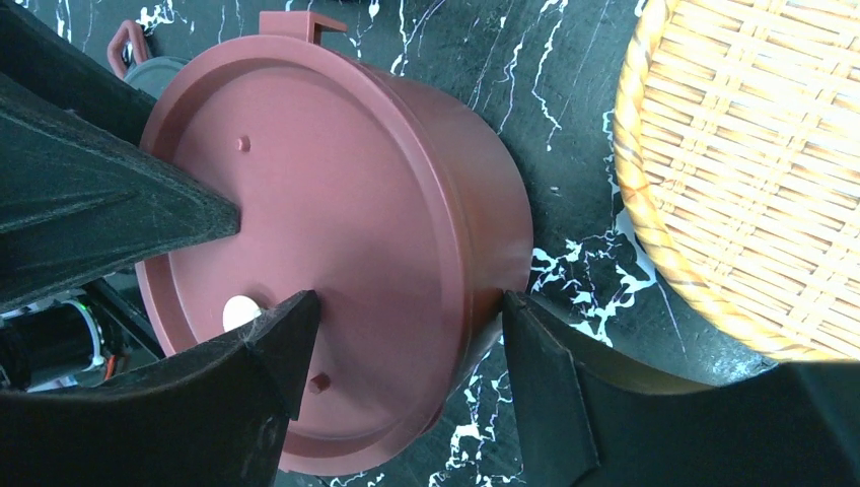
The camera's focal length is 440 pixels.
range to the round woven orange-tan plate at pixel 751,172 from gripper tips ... 12.7 centimeters
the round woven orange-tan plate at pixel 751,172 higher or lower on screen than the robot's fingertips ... higher
